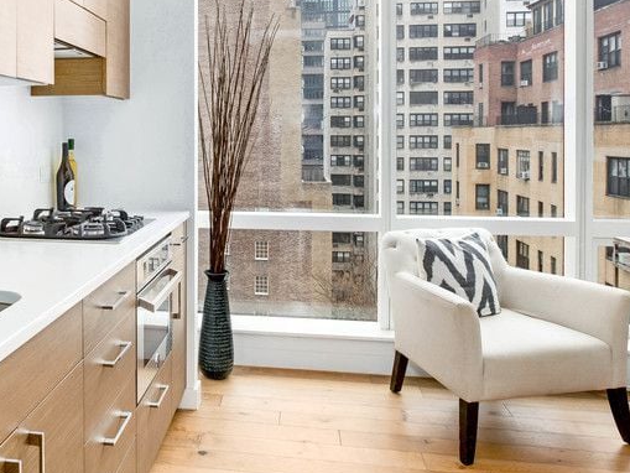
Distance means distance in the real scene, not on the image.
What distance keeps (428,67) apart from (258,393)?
192 cm

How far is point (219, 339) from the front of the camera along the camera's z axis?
3.55 meters

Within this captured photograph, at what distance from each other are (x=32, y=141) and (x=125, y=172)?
531 millimetres

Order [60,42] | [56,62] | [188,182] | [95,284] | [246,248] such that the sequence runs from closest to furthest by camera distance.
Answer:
[95,284]
[60,42]
[56,62]
[188,182]
[246,248]

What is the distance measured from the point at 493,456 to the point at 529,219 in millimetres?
1319

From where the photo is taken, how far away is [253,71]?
3.64 metres

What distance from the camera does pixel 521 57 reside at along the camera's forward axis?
12.3 feet

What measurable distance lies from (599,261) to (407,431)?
4.74 ft

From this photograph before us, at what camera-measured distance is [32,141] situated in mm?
2700

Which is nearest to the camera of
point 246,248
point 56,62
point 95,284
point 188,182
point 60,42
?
point 95,284

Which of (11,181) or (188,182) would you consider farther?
(188,182)

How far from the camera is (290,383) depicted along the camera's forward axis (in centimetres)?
361

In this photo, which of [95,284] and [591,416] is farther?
[591,416]

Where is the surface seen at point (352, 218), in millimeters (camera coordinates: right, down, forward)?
(175, -111, 3793)

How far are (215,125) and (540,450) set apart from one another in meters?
2.00

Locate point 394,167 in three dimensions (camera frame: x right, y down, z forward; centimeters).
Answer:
(40, -38, 378)

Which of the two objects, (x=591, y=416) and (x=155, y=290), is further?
(x=591, y=416)

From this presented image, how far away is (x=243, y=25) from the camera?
362cm

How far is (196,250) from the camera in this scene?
329cm

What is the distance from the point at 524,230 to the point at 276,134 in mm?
1364

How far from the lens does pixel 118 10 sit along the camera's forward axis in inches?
111

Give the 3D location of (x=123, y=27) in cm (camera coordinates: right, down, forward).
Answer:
(-88, -96, 292)

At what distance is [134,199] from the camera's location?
3.14 m
